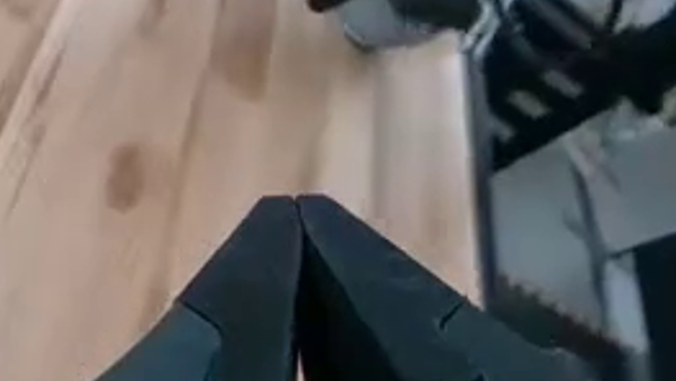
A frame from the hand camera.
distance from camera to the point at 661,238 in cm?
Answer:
256 cm.
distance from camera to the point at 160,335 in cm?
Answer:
7 cm.
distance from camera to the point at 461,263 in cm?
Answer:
55 cm.
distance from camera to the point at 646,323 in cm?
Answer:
244 cm.
